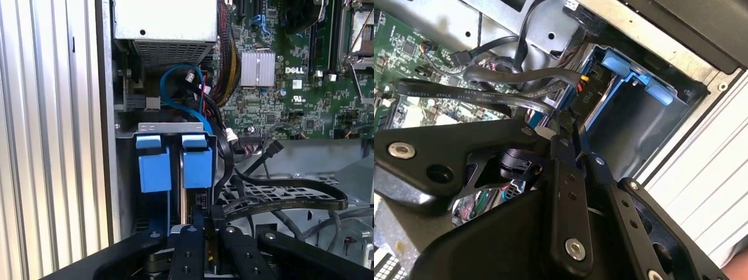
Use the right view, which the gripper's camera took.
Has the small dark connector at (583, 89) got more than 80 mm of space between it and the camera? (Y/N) Y
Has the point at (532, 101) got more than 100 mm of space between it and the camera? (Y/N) Y
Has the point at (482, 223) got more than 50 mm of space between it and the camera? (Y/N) Y
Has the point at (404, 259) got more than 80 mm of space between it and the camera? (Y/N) N
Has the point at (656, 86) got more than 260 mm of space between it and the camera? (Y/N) N
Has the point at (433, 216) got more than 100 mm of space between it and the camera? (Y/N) N
